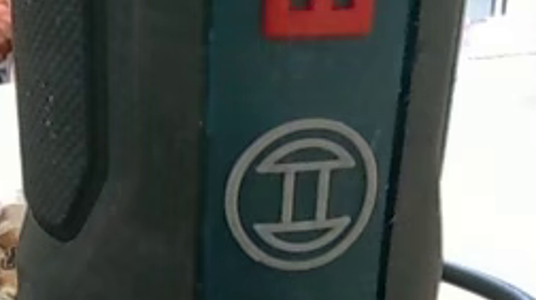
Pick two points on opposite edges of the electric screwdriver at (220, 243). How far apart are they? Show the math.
Real size ≈ 3.4 cm
Edges: (22, 243), (439, 243)
Size in the image = 439 − 22 = 417 px
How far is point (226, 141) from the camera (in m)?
0.058
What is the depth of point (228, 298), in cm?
6.1
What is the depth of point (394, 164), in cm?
6.0
